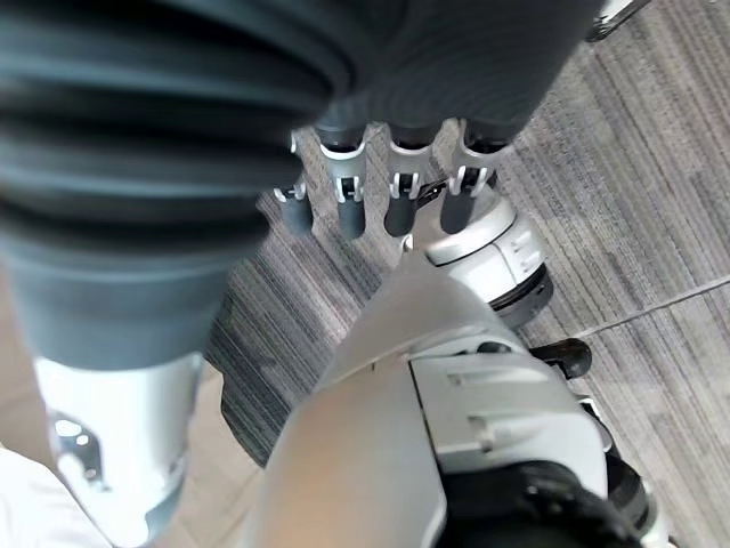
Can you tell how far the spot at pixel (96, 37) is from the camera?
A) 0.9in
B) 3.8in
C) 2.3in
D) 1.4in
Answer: D
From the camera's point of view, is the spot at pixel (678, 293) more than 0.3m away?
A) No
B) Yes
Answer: B
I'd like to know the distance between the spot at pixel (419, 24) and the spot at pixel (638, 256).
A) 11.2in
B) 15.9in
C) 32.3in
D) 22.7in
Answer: D
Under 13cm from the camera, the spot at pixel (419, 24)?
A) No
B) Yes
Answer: B
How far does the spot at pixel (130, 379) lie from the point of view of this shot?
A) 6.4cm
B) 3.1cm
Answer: A
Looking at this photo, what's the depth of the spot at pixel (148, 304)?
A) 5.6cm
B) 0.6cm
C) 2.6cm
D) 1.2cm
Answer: A
